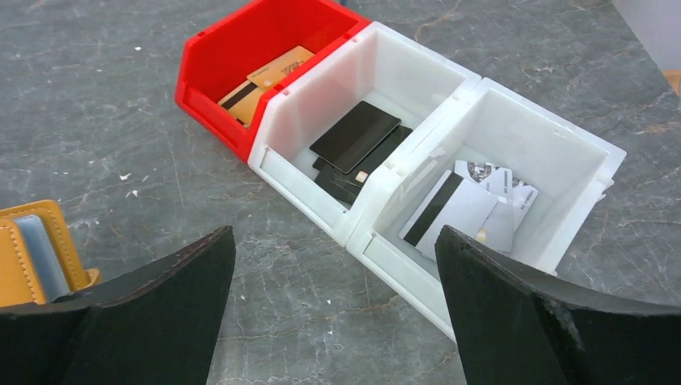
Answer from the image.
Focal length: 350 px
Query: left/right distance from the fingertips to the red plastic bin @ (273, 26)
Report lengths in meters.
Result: left: 0.073m
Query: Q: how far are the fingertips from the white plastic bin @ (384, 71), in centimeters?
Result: around 25.8cm
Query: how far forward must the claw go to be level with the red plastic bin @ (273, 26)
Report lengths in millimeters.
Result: around 313mm
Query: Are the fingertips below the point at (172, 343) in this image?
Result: no
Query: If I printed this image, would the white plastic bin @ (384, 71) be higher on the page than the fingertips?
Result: yes
